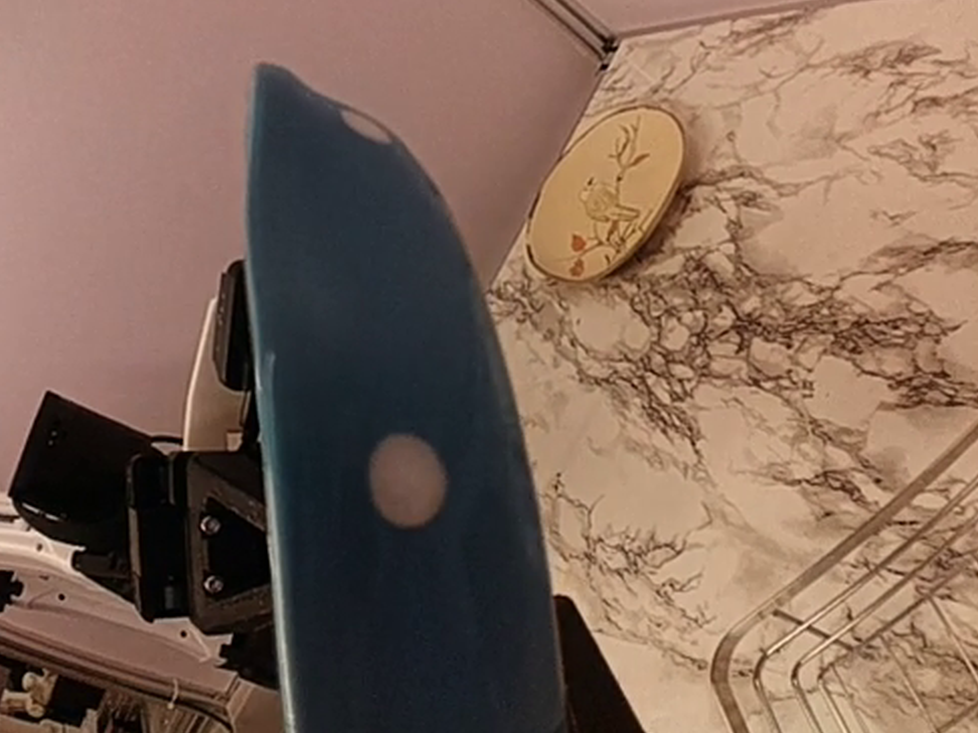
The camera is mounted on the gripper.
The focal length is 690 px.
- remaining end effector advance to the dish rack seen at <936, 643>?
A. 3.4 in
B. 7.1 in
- A
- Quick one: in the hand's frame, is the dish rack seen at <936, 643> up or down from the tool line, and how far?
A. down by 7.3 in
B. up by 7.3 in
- A
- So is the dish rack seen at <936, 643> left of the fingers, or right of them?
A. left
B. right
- B
